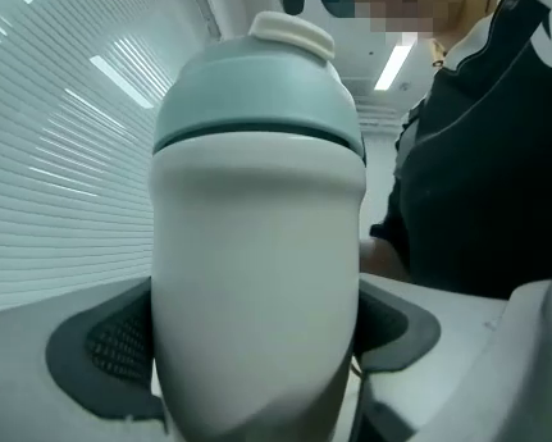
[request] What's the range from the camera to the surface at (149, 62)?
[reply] About 0.433m.
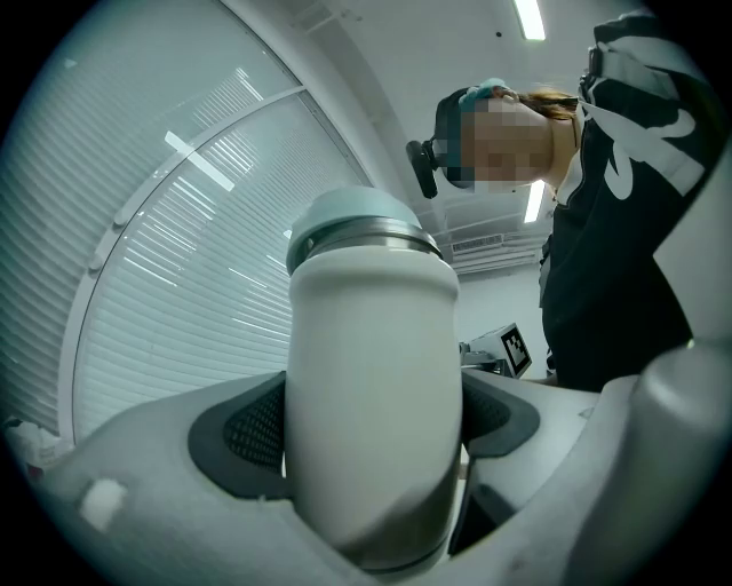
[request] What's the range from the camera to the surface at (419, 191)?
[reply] About 2.311m.
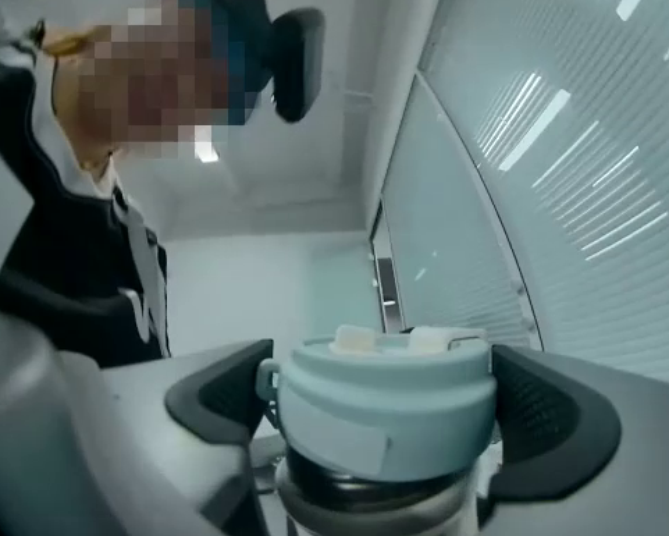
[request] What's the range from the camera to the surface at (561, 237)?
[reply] About 0.283m.
